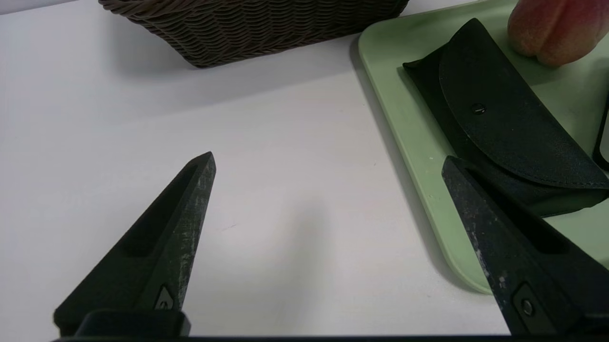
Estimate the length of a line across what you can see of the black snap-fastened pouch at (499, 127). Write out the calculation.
Real size ≈ 16.3 cm
Endpoints: (437, 50), (569, 212)
Apparent size = √((569 − 437)² + (212 − 50)²) = 209 px
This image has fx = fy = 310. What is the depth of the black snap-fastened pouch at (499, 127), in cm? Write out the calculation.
Depth = focal length × real size ÷ apparent size = 310 × 16.3 ÷ 209 = 24.2 cm
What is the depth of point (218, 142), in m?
0.28
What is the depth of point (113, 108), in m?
0.30
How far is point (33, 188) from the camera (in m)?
0.27
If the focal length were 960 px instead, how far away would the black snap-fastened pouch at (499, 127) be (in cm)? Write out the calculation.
Depth = focal length × real size ÷ apparent size = 960 × 16.3 ÷ 209 = 74.9 cm
